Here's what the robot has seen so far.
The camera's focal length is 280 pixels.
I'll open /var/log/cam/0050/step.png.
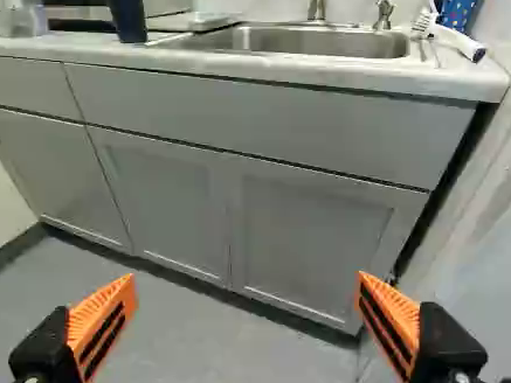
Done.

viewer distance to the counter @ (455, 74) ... 44.6 cm
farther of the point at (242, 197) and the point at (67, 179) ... the point at (67, 179)
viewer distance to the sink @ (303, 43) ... 88.1 cm
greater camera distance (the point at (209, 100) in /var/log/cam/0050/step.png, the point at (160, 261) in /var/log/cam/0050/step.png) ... the point at (160, 261) in /var/log/cam/0050/step.png
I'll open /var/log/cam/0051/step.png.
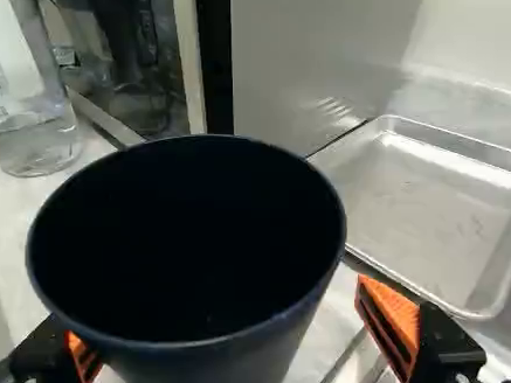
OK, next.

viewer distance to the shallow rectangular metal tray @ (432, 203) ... 34.3 cm
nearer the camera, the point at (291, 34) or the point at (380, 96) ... the point at (291, 34)
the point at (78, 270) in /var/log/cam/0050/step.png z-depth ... 104.6 cm
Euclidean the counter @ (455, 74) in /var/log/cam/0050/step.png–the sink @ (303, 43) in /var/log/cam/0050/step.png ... 53.1 cm
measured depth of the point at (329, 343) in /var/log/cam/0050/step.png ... 82.8 cm
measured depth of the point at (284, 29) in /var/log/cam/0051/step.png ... 24.1 cm
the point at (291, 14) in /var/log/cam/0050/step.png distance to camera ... 97.7 cm
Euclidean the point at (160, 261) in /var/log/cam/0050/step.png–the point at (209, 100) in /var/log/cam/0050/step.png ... 64.7 cm
